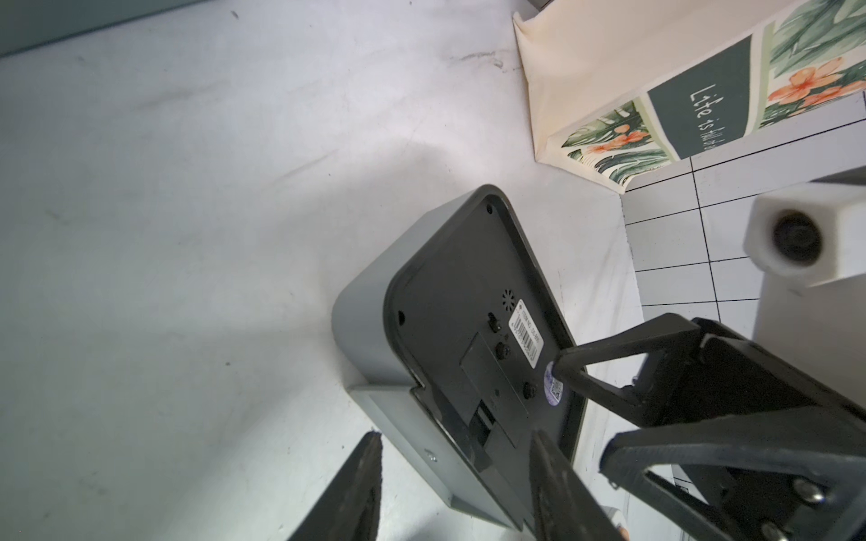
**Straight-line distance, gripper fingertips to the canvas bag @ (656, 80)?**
Roughly 270 mm.

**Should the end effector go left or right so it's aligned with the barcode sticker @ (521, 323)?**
Right.

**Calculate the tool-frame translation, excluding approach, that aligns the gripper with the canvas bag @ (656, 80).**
153 mm to the right / 105 mm up.

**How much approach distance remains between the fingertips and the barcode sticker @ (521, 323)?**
Roughly 69 mm.

